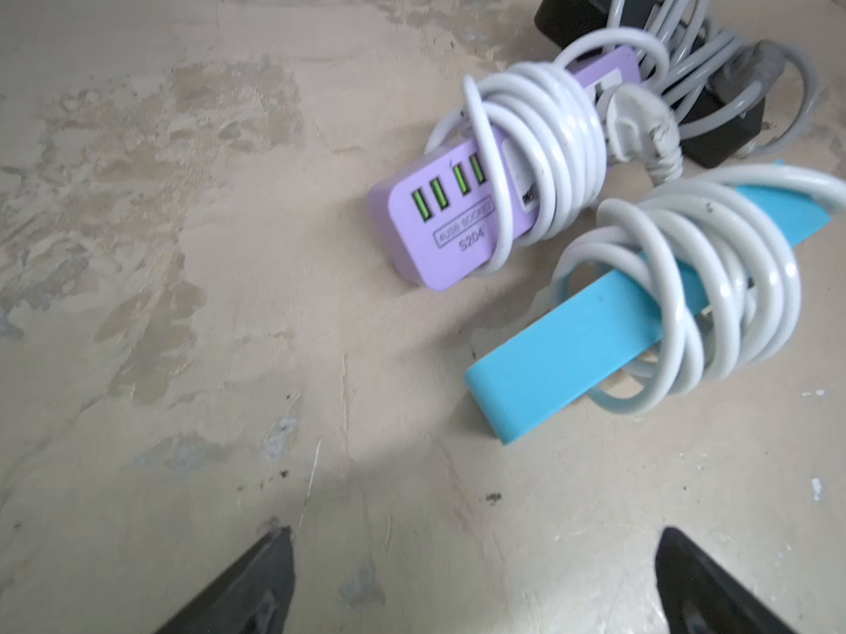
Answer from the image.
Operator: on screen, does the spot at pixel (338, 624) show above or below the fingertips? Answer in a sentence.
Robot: In the photo, the spot at pixel (338, 624) is below the fingertips.
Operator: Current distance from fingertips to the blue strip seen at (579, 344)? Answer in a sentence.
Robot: From the fingertips, the distance to the blue strip seen at (579, 344) comes to 75 mm.
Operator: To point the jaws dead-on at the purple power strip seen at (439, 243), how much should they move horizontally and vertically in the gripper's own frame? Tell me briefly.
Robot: Go 16 mm left and 45 mm up.
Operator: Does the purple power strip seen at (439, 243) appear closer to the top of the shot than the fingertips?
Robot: Yes.
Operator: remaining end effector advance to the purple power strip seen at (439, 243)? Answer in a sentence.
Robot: To be level with the purple power strip seen at (439, 243), the gripper must still advance 99 mm.
